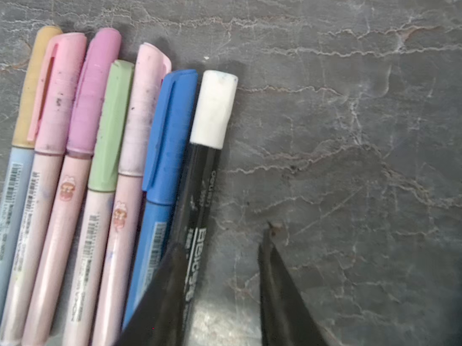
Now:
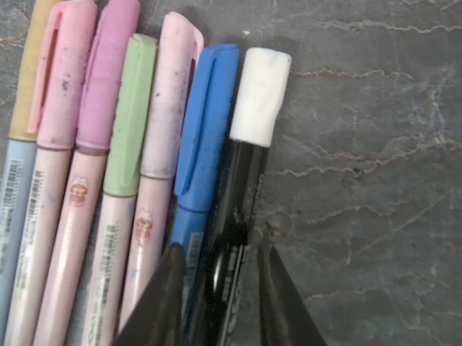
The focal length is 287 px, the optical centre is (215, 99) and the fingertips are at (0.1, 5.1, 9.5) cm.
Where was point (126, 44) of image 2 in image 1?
[109, 68]
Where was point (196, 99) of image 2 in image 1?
[159, 114]
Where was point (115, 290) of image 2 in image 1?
[96, 270]
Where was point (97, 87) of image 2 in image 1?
[84, 103]
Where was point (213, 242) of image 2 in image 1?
[177, 229]
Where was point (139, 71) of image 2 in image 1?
[118, 91]
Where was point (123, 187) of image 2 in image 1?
[103, 184]
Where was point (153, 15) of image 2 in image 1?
[132, 44]
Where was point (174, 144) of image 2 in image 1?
[145, 148]
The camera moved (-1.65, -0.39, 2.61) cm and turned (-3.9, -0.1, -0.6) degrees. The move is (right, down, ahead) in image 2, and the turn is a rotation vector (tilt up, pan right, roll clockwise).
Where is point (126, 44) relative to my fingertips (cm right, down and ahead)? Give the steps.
Match in image 1: (109, 68)
Lens distortion: small
Corrected for the turn = (109, 68) rotated by (3.9, 0.1, 0.6) degrees = (109, 47)
Disparity in x = 109 - 126 = -17 px
Pixels from centre = 109 - 215 = -106 px
Depth = (focal length * move right - pixels from centre * move ahead) / disparity = (287 * (-1.65) - (-106) * 2.61) / (-17) = (-473.55 - (-276.66)) / (-17) = -196.89 / (-17) = 11.6 cm
Right of the camera = (x - centre x) * depth / focal length = (126 - 215) * 11.6 / 287 = -3.6 cm
Down from the camera = (y - centre y) * depth / focal length = (44 - 99) * 11.6 / 287 = -2.2 cm
Offset = (right, down, depth) - fingertips = (-3.6, -2.2, 11.6) - (0.1, 5.1, 9.5) = (-3.7, -7.3, 2.1) cm
Would closing now pinch that exact spot? no
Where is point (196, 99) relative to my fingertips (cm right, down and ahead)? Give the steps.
Match in image 1: (159, 114)
Lens distortion: small
Corrected for the turn = (159, 114) rotated by (3.9, 0.1, 0.6) degrees = (160, 94)
Disparity in x = 160 - 196 = -36 px
Pixels from centre = 160 - 215 = -55 px
Depth = (focal length * move right - pixels from centre * move ahead) / disparity = (287 * (-1.65) - (-55) * 2.61) / (-36) = (-473.55 - (-143.55)) / (-36) = -330 / (-36) = 9.2 cm
Right of the camera = (x - centre x) * depth / focal length = (196 - 215) * 9.2 / 287 = -0.6 cm
Down from the camera = (y - centre y) * depth / focal length = (99 - 99) * 9.2 / 287 = 0.0 cm
Offset = (right, down, depth) - fingertips = (-0.6, 0.0, 9.2) - (0.1, 5.1, 9.5) = (-0.7, -5.1, -0.3) cm
Would closing now pinch that exact spot? no
